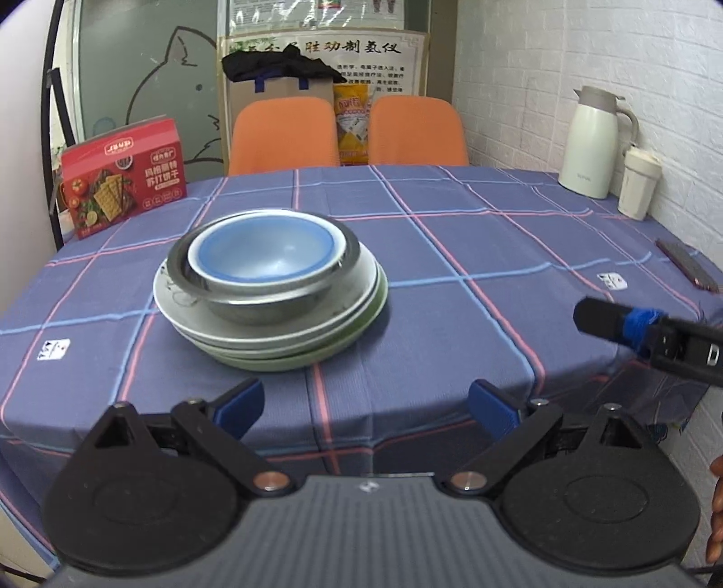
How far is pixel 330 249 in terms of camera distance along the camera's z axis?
23.8cm

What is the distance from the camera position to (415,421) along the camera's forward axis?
0.674ft

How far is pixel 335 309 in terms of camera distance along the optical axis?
0.22 metres

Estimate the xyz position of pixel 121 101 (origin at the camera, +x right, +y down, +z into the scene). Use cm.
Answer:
(-122.7, -97.2, 106.7)

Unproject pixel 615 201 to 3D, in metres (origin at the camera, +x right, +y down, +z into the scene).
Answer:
(0.570, -0.233, 0.617)

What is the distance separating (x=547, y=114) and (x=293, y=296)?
102.4 centimetres

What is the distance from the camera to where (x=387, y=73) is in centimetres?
128.8

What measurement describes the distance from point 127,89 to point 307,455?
181.0cm

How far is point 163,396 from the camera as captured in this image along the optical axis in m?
0.19

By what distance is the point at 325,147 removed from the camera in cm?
97.5

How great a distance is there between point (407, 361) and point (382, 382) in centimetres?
2.7

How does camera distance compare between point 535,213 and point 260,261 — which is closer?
point 260,261

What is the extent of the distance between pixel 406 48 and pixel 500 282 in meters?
1.44

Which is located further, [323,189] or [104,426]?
[323,189]

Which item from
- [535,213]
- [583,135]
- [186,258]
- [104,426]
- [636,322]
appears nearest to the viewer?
[104,426]

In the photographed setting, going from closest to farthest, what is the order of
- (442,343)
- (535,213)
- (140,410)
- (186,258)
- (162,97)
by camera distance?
(140,410) → (186,258) → (442,343) → (535,213) → (162,97)

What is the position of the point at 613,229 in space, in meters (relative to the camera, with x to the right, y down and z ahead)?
(0.413, -0.122, 0.462)

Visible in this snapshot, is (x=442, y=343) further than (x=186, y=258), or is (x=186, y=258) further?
(x=442, y=343)

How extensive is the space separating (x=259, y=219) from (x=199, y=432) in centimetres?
22.4

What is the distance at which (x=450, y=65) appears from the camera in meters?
1.29

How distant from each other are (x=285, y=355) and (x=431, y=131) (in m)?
1.10

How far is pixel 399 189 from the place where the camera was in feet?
1.77

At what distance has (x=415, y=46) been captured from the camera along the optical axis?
1.21m
